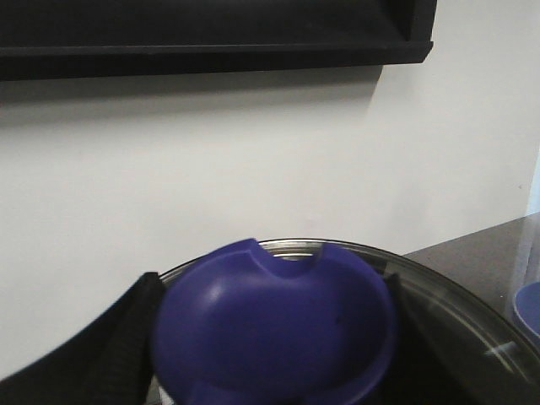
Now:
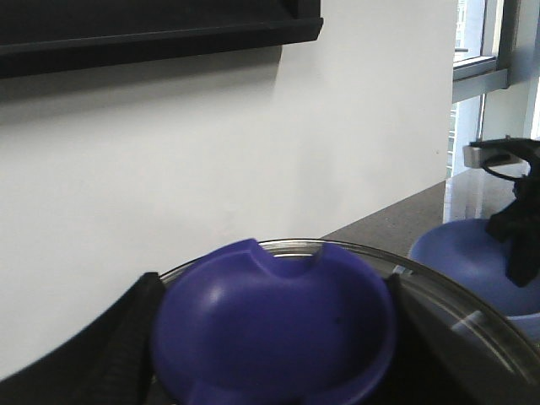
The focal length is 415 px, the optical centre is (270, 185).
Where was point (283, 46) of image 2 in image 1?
[384, 66]
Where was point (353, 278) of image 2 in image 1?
on the gripper
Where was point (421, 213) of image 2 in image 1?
[498, 247]
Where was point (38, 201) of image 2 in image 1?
[150, 188]
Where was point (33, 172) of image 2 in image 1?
[150, 162]
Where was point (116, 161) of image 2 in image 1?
[219, 160]
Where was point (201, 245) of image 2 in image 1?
hidden
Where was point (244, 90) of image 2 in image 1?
[341, 105]
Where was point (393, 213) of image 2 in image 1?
[468, 243]
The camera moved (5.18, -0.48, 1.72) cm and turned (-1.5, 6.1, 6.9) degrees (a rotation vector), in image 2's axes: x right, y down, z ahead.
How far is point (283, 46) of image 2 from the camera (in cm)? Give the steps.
Match in image 1: (384, 66)
Lens distortion: small
With the camera's turn undone = (384, 66) rotated by (1.5, -6.1, -6.9) degrees = (323, 47)
Parallax in x = 323 - 283 = 40 px
Pixels from centre = 323 - 270 = 53 px
Depth = (focal length × move right - pixels from centre × move ahead) / parallax = (415 × 5.18 - 53 × 1.72) / 40 = (2149.7 - 91.16) / 40 = 2058.54 / 40 = 51.5 cm
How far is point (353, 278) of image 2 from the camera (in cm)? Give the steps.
Match in image 1: it moves with the camera, so can't triangulate
Depth ≈ 10.0 cm
